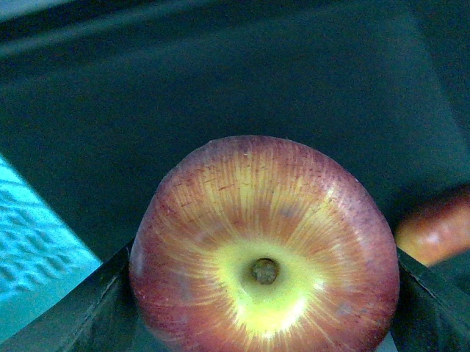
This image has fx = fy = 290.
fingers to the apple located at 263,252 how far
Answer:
3.3 cm
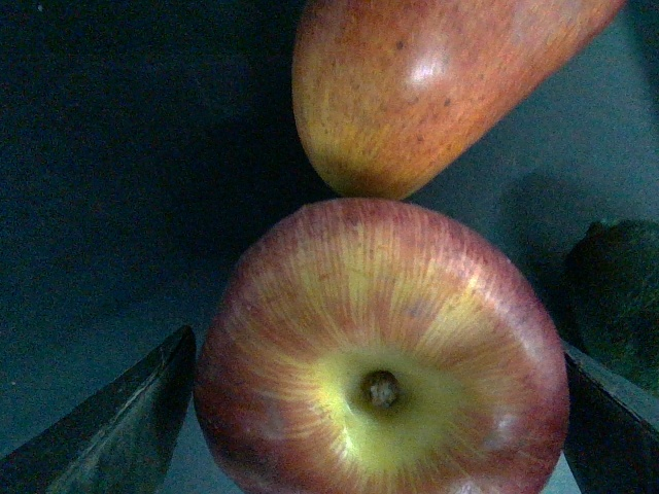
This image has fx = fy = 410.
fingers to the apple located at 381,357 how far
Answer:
3.0 cm
